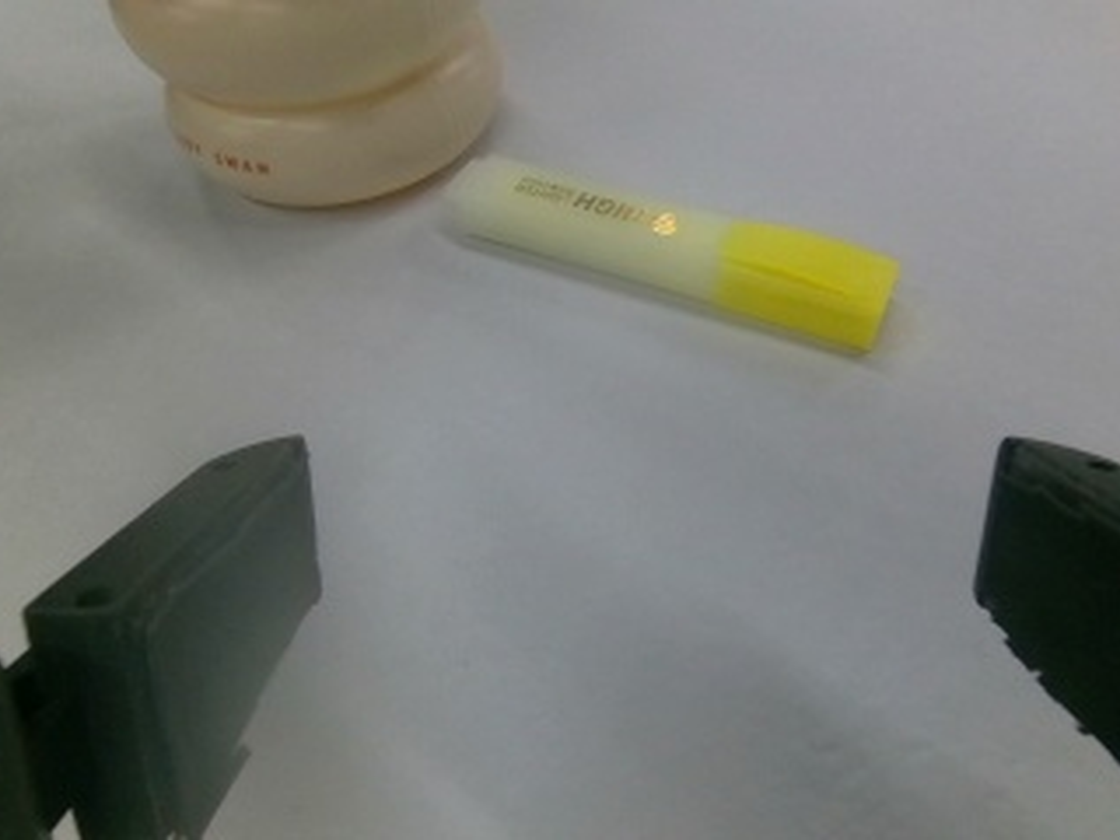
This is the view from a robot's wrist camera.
(1) I'd like to know the width of the yellow highlighter. No need to be exact.
Solution: 0.02 m.
(2) Length of the yellow highlighter (longest side)?
a. 0.08 m b. 0.12 m
Solution: b.
(3) What's the depth of the pen holder in this frame?
a. 0.05 m b. 0.20 m c. 0.10 m
Solution: b.
(4) what is distance of the yellow highlighter to the camera
a. 0.75 m b. 0.18 m c. 0.36 m d. 1.53 m
Solution: b.
